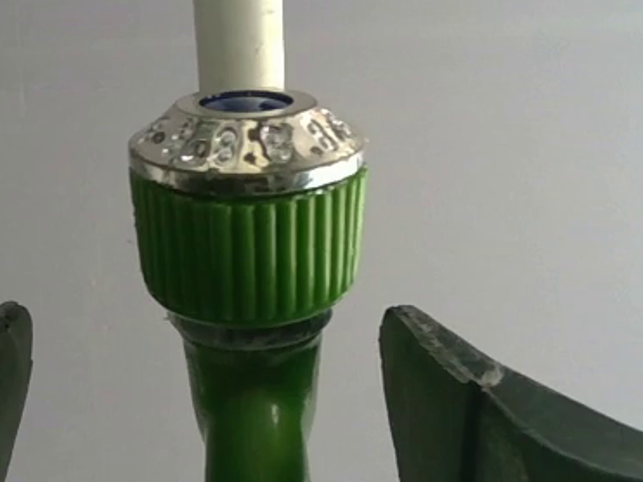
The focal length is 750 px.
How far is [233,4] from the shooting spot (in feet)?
0.651

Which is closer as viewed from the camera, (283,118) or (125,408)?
(283,118)

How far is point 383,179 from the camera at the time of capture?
2.202 ft

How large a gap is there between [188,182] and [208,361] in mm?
32

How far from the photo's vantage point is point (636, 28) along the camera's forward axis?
705 mm

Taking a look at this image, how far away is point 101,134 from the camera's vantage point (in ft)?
2.040

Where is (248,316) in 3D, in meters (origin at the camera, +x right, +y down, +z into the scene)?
(-0.011, 0.012, 0.116)

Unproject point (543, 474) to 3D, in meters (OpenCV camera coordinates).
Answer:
(0.021, 0.023, 0.076)

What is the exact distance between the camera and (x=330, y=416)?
675 millimetres

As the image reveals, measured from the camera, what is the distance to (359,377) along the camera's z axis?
0.678 m

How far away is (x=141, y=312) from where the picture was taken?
0.637 metres

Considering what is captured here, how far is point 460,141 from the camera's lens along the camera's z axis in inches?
26.83

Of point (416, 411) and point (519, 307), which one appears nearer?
point (416, 411)

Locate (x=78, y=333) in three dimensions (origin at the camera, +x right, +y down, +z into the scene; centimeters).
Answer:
(-20.9, 7.9, 62.7)

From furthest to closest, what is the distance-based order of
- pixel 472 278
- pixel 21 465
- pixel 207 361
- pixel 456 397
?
pixel 472 278 > pixel 21 465 > pixel 207 361 > pixel 456 397

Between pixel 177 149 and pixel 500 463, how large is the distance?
0.061m

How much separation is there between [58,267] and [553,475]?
599mm

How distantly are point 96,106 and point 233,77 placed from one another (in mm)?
451

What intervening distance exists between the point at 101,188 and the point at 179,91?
0.350 ft

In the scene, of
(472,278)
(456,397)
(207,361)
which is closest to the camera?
(456,397)

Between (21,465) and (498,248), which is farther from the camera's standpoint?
(498,248)

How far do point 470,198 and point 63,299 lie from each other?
367 millimetres

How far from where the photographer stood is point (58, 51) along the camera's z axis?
61.1 centimetres
